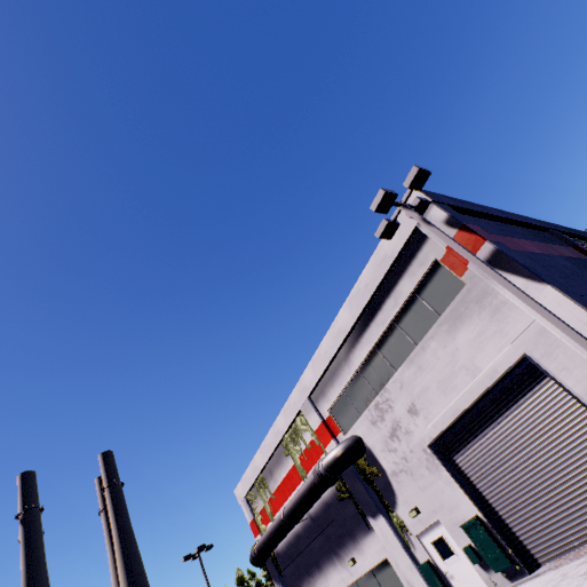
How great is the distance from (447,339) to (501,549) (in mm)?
6846

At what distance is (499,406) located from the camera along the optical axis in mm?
11669

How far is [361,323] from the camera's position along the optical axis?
1595 cm

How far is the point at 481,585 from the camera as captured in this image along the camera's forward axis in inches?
465

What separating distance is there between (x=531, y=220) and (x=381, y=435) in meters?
13.6

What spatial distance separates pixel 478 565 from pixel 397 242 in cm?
1164

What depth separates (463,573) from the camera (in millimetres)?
12277

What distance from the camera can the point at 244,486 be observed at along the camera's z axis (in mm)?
24016

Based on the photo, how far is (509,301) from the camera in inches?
441

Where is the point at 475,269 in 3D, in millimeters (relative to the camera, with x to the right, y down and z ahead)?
(5830, -714, 11840)

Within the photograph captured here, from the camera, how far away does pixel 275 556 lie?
21566mm

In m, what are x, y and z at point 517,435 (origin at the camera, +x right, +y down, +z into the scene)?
(7.05, 4.48, 11.23)

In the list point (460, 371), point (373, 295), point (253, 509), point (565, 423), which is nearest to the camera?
point (565, 423)

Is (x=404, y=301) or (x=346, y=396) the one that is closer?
(x=404, y=301)

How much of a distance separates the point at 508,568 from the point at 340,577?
919cm

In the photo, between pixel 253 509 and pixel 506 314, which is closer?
pixel 506 314

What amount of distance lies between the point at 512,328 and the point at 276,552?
64.9ft

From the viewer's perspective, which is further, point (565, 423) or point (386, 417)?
point (386, 417)

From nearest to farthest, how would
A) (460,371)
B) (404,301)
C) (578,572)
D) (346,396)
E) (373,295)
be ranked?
(578,572), (460,371), (404,301), (373,295), (346,396)

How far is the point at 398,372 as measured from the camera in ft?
47.2

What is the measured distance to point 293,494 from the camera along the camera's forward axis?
20029mm

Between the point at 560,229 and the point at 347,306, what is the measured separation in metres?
14.0

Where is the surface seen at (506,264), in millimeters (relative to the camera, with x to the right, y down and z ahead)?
(6385, -805, 11108)
